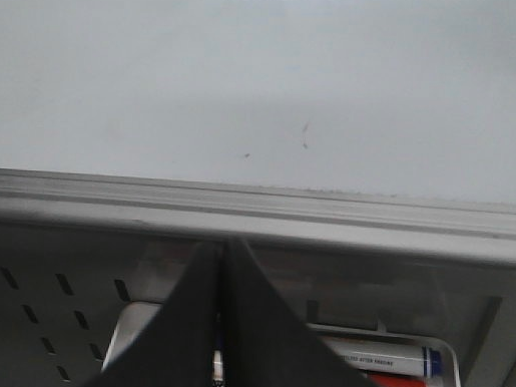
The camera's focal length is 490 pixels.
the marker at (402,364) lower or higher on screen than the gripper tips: Lower.
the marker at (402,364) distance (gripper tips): 7.1 inches.
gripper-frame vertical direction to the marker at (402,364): Down.
